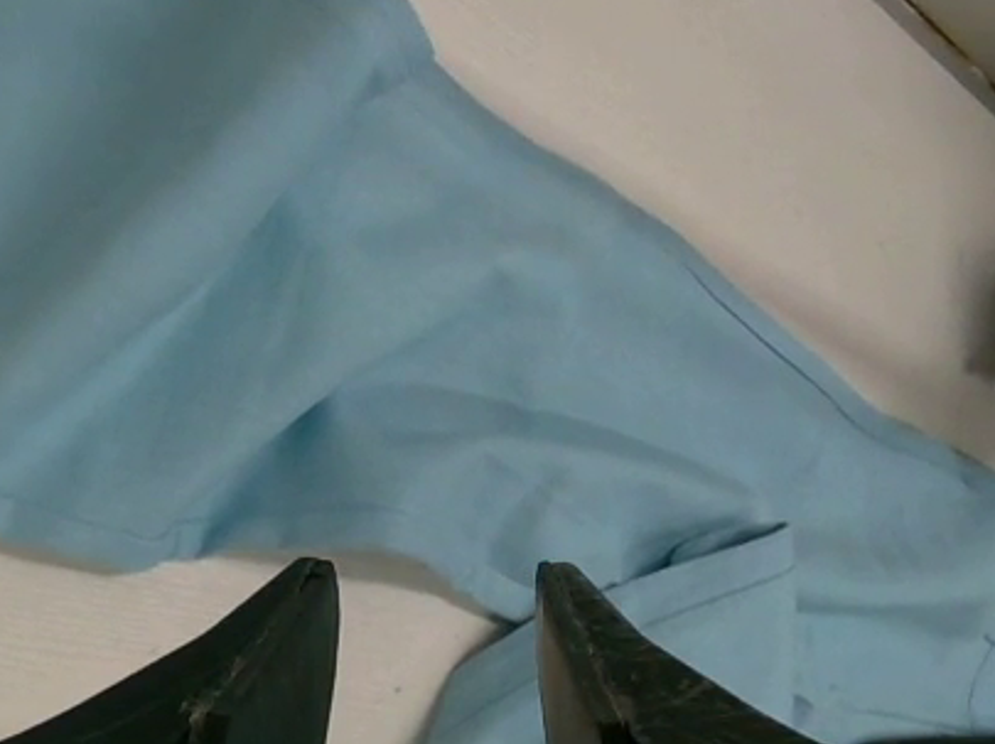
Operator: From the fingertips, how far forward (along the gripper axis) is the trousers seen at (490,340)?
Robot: Roughly 0.233 m
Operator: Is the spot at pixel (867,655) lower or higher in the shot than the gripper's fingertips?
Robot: Lower
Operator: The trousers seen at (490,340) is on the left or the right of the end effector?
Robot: Right
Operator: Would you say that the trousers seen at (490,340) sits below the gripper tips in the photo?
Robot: No
